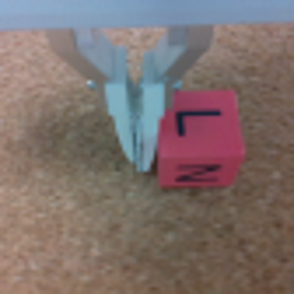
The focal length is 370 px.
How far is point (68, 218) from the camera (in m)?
0.178
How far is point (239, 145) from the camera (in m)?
0.168
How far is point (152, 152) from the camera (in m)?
0.176
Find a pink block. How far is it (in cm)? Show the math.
Pixel: (201, 145)
Opposite edges: (159, 140), (243, 140)
Apparent size = 243 − 159 = 84 px
Real size ≈ 3.8 cm
Depth = focal length × real size / apparent size = 370 × 3.8 / 84 = 16.7 cm
